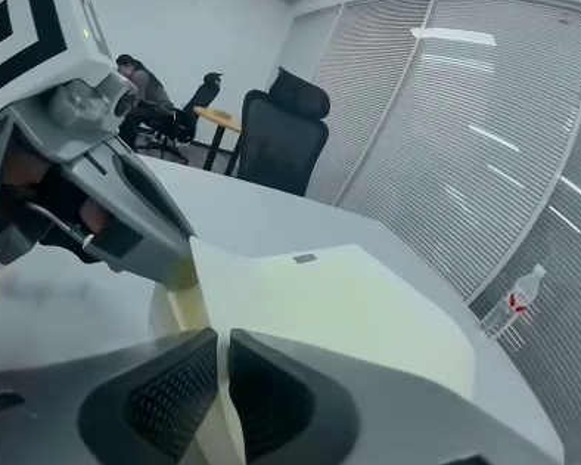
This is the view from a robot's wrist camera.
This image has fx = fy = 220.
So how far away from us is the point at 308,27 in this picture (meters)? 2.2 metres
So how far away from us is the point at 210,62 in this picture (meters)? 2.4 metres
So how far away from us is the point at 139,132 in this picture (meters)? 2.0 metres
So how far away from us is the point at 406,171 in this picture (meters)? 1.4 metres
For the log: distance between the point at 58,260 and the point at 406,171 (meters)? 1.6 metres
